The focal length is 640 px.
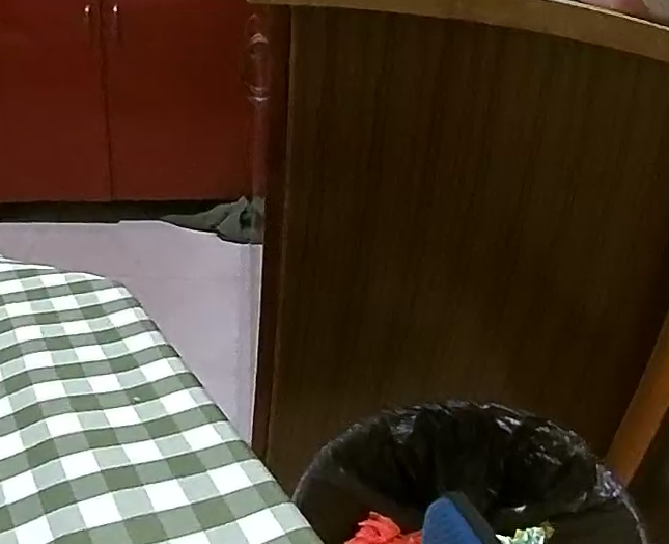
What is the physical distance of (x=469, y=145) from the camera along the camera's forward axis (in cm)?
66.9

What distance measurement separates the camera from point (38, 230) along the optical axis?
174.4 cm

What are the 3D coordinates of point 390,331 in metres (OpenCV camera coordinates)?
(0.069, 0.071, 0.775)

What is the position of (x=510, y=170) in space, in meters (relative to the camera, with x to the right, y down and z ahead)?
(0.198, -0.112, 0.688)

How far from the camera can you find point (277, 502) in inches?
9.78

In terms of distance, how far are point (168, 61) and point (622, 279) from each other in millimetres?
1290

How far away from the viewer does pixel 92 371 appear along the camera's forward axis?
310 millimetres

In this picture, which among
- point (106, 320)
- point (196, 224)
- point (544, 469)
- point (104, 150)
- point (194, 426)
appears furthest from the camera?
point (196, 224)

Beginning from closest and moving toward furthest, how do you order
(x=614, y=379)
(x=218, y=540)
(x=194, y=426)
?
(x=218, y=540), (x=194, y=426), (x=614, y=379)

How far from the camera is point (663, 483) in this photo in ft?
2.82

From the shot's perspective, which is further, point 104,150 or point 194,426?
point 104,150

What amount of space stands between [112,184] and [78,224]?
0.17 metres

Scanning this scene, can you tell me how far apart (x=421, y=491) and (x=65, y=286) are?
0.887 ft

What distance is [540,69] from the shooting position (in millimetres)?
634

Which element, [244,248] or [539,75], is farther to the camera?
[244,248]

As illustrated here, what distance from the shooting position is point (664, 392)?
0.79 meters

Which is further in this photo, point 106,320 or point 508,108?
point 508,108

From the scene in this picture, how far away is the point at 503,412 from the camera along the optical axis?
0.41 m

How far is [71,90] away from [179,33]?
33.7 cm

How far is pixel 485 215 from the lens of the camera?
2.335ft

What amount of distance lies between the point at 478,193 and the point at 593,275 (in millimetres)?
202

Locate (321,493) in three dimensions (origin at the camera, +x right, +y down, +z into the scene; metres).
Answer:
(-0.005, 0.124, 0.348)

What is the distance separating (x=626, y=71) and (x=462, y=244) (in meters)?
0.28
